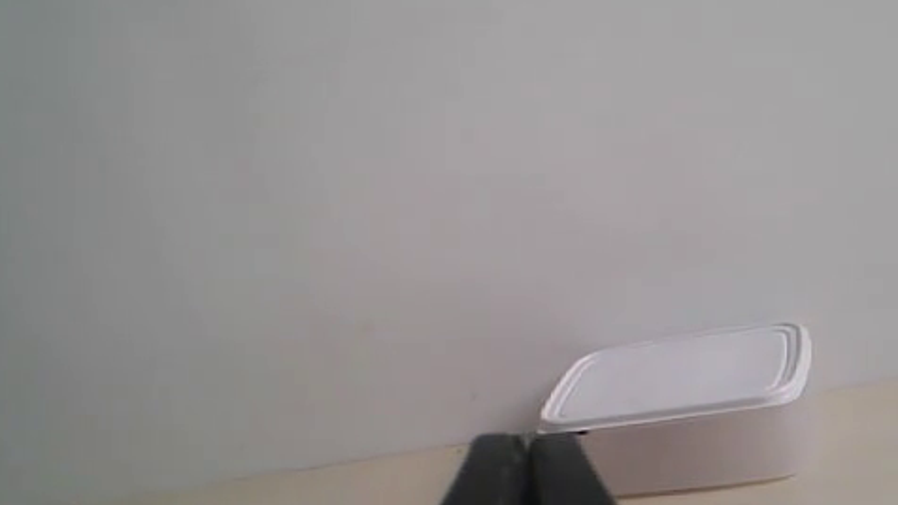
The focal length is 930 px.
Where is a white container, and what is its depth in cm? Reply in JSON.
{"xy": [685, 411], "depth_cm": 63.0}
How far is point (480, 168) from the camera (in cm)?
77.3
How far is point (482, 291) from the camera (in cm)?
81.0
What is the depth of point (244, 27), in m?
0.780
